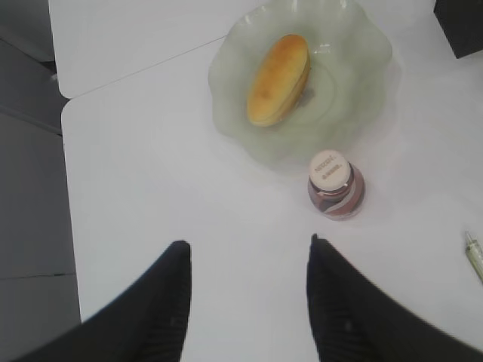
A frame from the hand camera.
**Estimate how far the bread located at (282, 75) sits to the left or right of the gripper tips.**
43 mm right

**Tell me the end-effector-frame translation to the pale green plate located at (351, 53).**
130 mm right; 40 mm up; 381 mm forward

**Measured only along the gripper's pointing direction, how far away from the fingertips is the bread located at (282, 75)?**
345 mm

